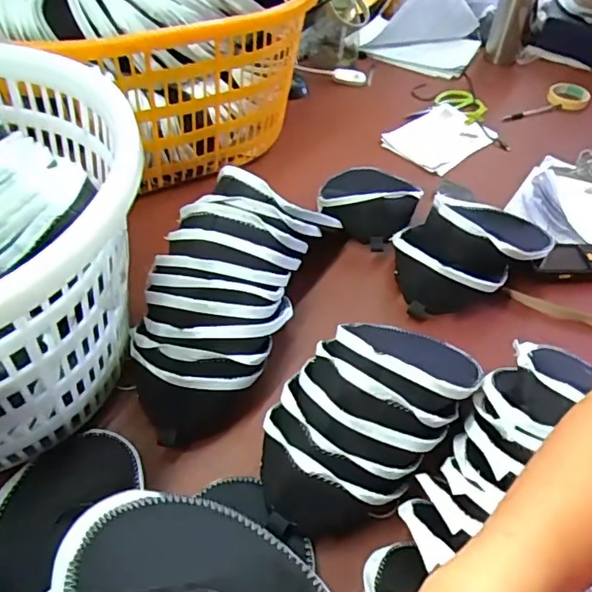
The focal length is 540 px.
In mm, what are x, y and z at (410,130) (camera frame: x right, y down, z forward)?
(232, -334, 1085)

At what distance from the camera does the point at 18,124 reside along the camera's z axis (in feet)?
2.242

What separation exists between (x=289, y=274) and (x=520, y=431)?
0.329 metres

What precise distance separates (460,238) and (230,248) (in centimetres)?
33.2

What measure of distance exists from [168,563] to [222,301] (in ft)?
0.964

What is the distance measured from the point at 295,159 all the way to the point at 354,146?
4.74 inches

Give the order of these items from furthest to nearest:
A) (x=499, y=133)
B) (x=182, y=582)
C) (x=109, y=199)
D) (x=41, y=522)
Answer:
(x=499, y=133) > (x=41, y=522) > (x=109, y=199) > (x=182, y=582)

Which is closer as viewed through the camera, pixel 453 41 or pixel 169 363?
pixel 169 363

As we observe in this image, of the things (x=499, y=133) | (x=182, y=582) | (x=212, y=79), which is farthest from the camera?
(x=499, y=133)

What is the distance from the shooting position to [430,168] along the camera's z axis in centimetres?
101.5

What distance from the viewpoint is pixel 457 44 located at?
1.310 meters

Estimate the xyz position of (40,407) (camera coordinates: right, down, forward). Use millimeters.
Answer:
(-253, 110, 531)

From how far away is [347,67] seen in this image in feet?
4.071

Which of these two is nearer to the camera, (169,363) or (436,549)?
(436,549)

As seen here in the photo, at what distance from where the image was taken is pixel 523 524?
292mm

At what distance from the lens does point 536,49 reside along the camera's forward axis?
1.228m

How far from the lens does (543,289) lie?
2.683ft

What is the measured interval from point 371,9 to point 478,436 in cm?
118.5

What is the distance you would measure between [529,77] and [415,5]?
30.9 centimetres

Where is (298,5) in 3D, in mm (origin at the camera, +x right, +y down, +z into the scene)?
(4, -428, 793)

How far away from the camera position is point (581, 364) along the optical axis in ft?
2.242

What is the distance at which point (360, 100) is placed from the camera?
46.65 inches

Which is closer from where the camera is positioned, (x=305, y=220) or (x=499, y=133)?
(x=305, y=220)
